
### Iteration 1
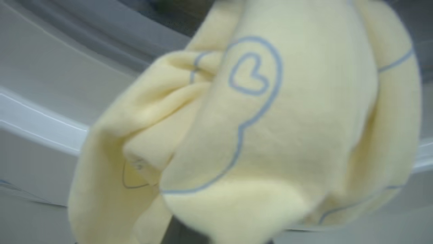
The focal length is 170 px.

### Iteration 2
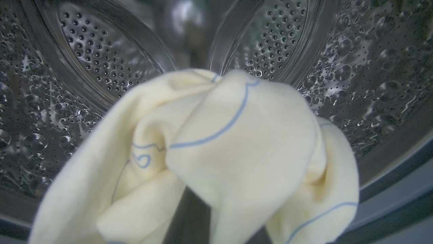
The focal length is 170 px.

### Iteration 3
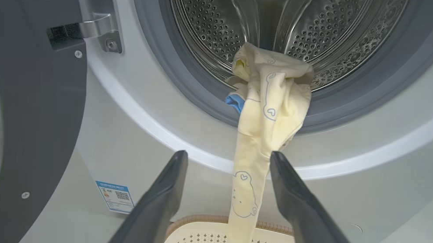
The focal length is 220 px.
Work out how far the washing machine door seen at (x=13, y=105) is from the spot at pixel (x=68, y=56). 6.1 cm
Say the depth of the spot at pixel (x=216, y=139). 31.6 cm
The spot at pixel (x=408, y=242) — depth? 45.7 cm
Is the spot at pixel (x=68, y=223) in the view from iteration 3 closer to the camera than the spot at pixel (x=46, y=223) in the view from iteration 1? No
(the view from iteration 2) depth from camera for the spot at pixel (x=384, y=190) 11.5 cm
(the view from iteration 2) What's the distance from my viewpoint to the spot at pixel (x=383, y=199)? 11.4 cm
